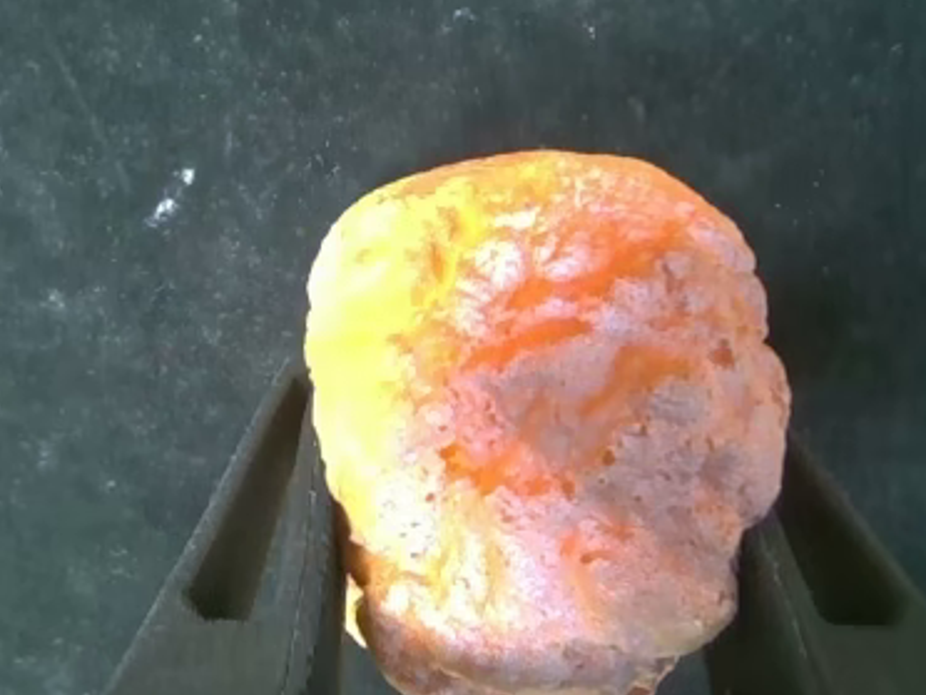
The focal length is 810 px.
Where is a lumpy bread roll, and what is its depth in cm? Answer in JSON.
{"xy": [551, 382], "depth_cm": 7.6}
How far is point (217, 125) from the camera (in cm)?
11.0
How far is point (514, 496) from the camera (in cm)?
7.6
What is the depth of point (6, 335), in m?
0.126
